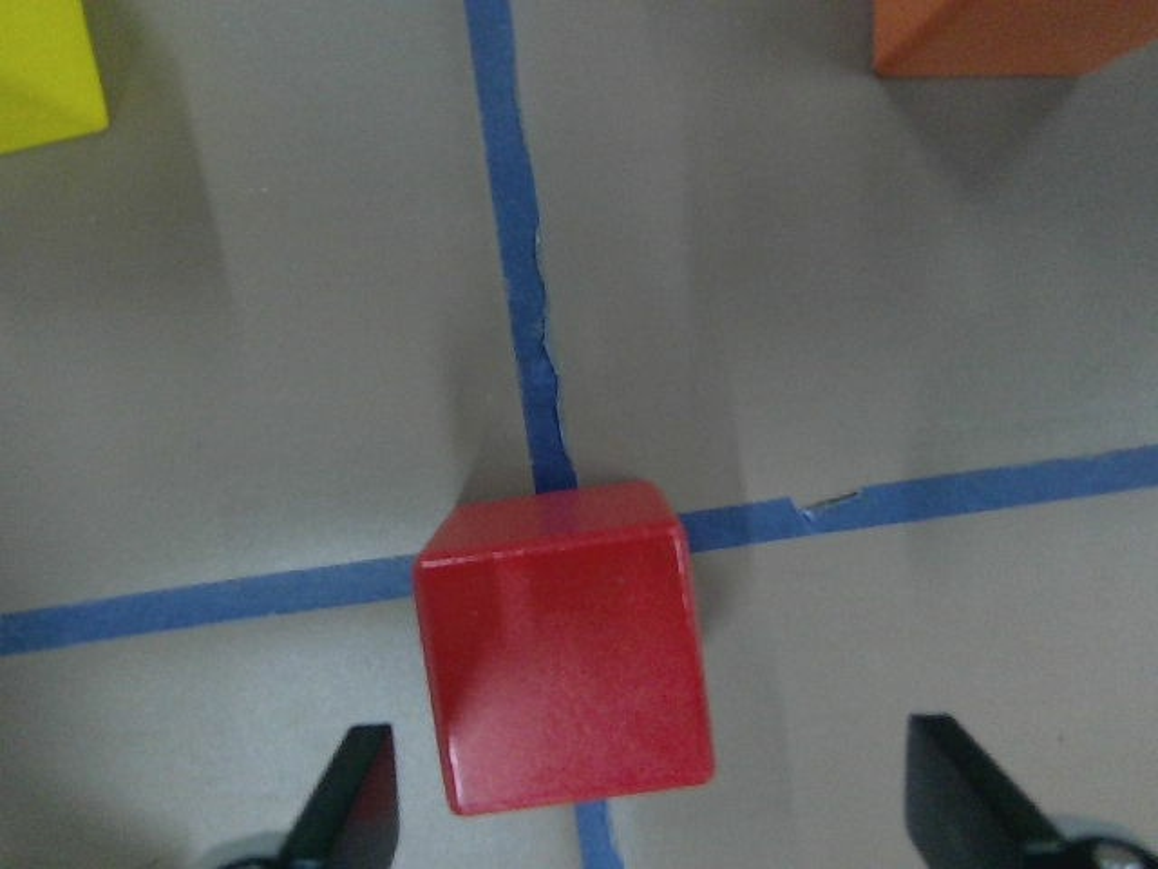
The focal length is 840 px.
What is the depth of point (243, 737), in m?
0.20
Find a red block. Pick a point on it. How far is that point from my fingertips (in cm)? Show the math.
Where the fingertips would meet: at (644, 737), depth ~ 16.0 cm
Red block: at (561, 638), depth ~ 15.1 cm
Forward = object depth - fingertip depth = 15.1 - 16.0 = -0.9 cm
Right of the fingertips ~ -1.6 cm
Down from the fingertips ~ -2.1 cm
Total distance = sqrt(forward**2 + right**2 + down**2) = sqrt((-0.9)**2 + (-1.6)**2 + (-2.1)**2) = 2.8 cm
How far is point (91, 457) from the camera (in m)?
0.20
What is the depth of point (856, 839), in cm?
20.7
